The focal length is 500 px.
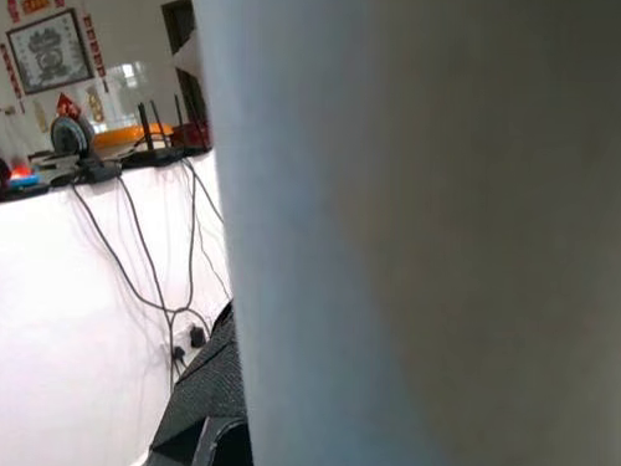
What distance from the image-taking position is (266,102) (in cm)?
4.7

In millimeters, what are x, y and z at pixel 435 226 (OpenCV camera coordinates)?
(11, -1, 46)

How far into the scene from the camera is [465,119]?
0.042 metres

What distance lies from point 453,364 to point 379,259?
14mm

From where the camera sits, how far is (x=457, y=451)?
0.182 feet

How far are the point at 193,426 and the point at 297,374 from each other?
0.063 ft

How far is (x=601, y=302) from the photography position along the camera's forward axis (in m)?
0.047

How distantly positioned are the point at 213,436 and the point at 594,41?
0.059 meters

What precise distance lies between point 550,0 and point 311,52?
2.0 centimetres

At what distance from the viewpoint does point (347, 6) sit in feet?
0.135

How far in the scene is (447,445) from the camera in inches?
2.18

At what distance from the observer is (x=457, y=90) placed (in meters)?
0.041

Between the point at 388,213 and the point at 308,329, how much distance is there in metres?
0.016

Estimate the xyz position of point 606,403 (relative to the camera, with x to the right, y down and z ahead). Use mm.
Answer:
(32, 18, 53)

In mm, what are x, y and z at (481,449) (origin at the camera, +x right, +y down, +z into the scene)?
(19, 24, 55)

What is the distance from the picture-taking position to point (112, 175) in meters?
1.158

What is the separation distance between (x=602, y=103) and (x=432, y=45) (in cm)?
1.5

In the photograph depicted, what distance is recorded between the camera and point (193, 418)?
6.7 centimetres
